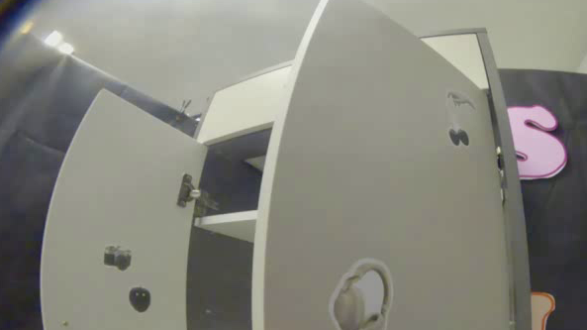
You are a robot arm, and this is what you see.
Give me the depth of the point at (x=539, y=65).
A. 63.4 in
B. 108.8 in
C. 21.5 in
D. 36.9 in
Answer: A. 63.4 in
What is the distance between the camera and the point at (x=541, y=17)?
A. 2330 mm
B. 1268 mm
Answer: B. 1268 mm
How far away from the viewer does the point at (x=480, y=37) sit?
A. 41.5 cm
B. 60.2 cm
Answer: A. 41.5 cm
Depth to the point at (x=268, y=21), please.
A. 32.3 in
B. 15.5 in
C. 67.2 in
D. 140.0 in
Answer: C. 67.2 in
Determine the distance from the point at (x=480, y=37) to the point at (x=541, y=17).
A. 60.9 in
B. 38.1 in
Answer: A. 60.9 in
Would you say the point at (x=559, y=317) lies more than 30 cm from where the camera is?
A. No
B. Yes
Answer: B. Yes
